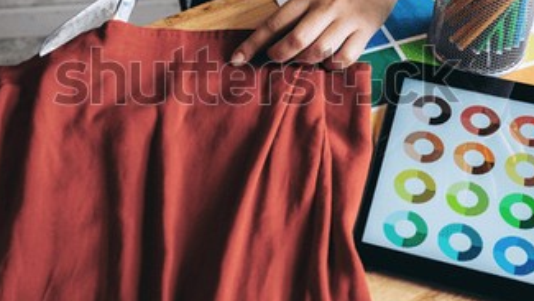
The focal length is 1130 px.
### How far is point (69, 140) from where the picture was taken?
about 32.3 inches

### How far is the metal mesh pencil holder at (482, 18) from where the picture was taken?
about 33.0 inches

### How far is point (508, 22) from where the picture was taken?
about 33.3 inches

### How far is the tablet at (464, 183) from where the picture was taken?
about 31.6 inches

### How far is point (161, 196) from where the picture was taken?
about 30.7 inches

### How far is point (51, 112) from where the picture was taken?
about 32.8 inches

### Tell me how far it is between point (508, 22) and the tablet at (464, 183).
about 5.2 inches

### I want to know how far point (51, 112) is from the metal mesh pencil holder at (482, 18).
about 12.8 inches

